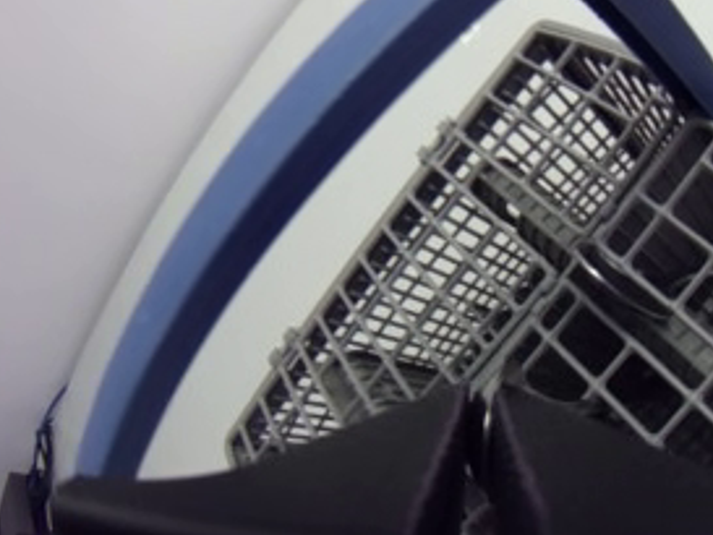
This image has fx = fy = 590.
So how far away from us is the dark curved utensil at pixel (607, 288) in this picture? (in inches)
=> around 5.5 in
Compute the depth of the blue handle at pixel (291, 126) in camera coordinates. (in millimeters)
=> around 90 mm
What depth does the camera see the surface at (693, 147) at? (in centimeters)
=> around 13.2 cm
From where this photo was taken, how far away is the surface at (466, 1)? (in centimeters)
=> around 8.3 cm
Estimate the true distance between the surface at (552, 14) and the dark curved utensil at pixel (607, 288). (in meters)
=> around 0.267 m
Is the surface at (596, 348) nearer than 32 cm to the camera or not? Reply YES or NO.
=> YES
